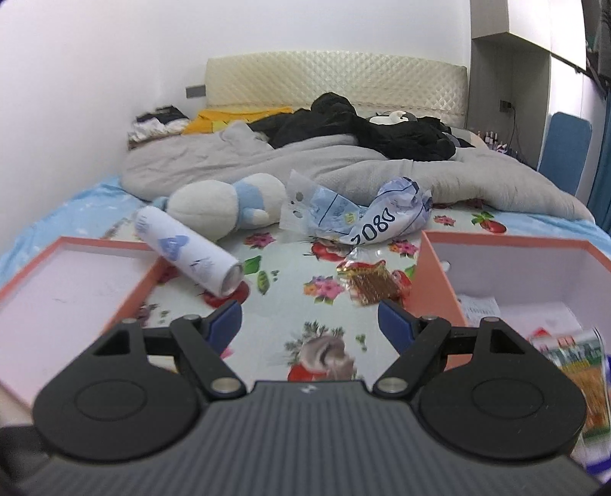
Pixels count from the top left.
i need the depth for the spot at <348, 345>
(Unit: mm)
305
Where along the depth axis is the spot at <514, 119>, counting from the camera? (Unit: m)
1.522
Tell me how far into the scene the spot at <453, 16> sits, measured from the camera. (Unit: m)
1.359
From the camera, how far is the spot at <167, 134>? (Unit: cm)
157.2
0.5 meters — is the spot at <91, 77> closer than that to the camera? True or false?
false
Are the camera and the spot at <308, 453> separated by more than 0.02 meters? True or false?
true
